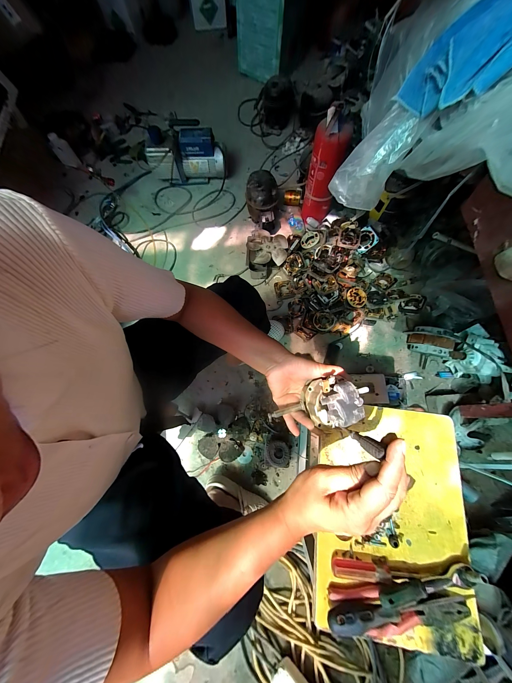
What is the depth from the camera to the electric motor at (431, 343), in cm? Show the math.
Edges: (406, 340), (463, 352)
True size across the view: about 22.2 cm
Size in pixels = sqrt((463 - 406)^2 + (352 - 340)^2) = 58 px
Focal length: about 220 px
Depth = focal length * true size / size in pixels = 220 * 22.2 / 58 = 84.2 cm
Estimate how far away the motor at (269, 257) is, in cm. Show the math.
Edges: (264, 230), (264, 279)
True size across the view: about 22.6 cm
Size in pixels = 279 - 230 = 49 px
Depth = focal length * true size / size in pixels = 220 * 22.6 / 49 = 101.5 cm
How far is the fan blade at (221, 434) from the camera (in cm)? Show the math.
Edges: (225, 403), (225, 463)
True size across the view: about 21.9 cm
Size in pixels = 463 - 403 = 60 px
Depth = focal length * true size / size in pixels = 220 * 21.9 / 60 = 80.3 cm
